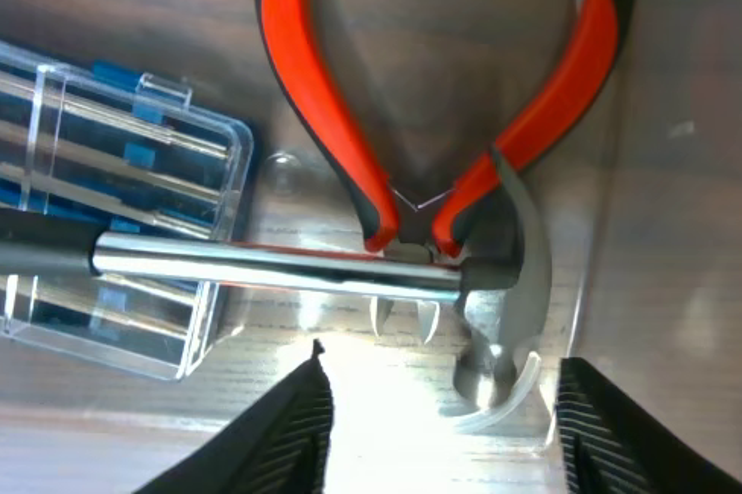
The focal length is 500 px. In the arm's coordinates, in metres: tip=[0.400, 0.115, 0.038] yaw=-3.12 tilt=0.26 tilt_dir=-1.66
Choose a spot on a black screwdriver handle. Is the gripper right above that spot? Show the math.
Black screwdriver handle: at (15, 242)
Going straight down, the gripper lands at: (438, 309)
Gap right in the image ≈ -0.096 m
Gap up in the image ≈ 0.026 m
Image right, in the arm's axes = (cos(yaw), sin(yaw)) = (cos(-3.12), sin(-3.12)) = (-1.000, -0.022)
Image up, in the arm's axes = (-sin(yaw), cos(yaw)) = (0.022, -1.000)
Move = gap right · image right + gap up · image up = -0.096 · (-1.000, -0.022) + 0.026 · (0.022, -1.000) = (0.097, -0.024) m
New position = tip + move = (0.400, 0.115) + (0.097, -0.024) = (0.497, 0.091) m
Distance to move = √(0.097² + (-0.024)²) = 0.100 m
Lined up (within 0.02 m)? 0.100 ≥ 0.02, so no
